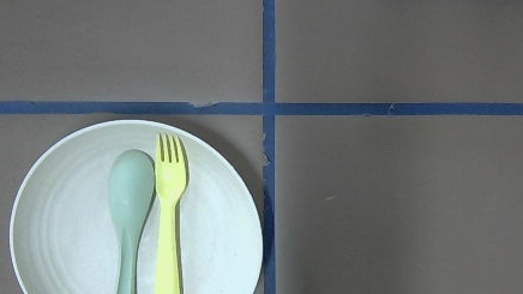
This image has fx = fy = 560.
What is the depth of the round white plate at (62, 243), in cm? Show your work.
True size ≈ 19.6 cm
Edge pixels: (11, 255), (258, 223)
Size in the image = sqrt((258 - 11)^2 + (255 - 223)^2) = 249 px
Distance from the camera = focal length * true size / size in the image = 560 * 19.6 / 249 = 44.1 cm
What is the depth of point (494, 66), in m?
0.450
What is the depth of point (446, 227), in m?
0.473
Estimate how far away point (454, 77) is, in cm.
45.0
